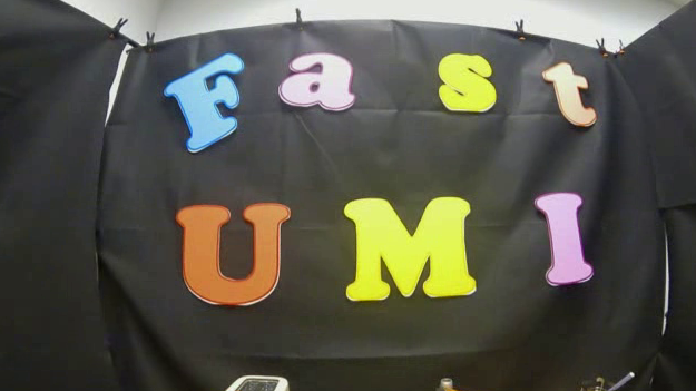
<question>Say the depth of pixel (515, 51). I need it in centimeters. Tell me briefly.</question>
<answer>Pixel (515, 51) lies at roughly 109.5cm from the camera.</answer>
<question>What's the depth of pixel (633, 270) in this frame, in centimeters? Tell me briefly.</question>
<answer>Pixel (633, 270) is at a depth of 78.1cm.</answer>
<question>Depth of pixel (206, 326) from the viewer, in centimeters? Tell me briefly.</question>
<answer>Seen from the camera, pixel (206, 326) lies at a depth of 82.0cm.</answer>
<question>I need the actual distance from pixel (262, 362) to pixel (440, 265), not the on-screen one. I need it in centimeters. Tell me briefly.</question>
<answer>Taking depth into account, pixel (262, 362) and pixel (440, 265) are 54.9cm apart.</answer>
<question>Give me the range from the camera to pixel (440, 265). I need it in centimeters. Tell me briefly.</question>
<answer>From the viewpoint of this photo, pixel (440, 265) is 89.2cm away.</answer>
<question>What is the distance between the camera and pixel (579, 388), in centimeters? Tell me briefly.</question>
<answer>In this image, the depth of pixel (579, 388) is roughly 70.1cm.</answer>
<question>Can you see whether pixel (262, 362) or pixel (108, 99) is farther from the camera? Tell me briefly.</question>
<answer>When pixel (262, 362) and pixel (108, 99) are compared by camera distance, the farther is pixel (108, 99).</answer>
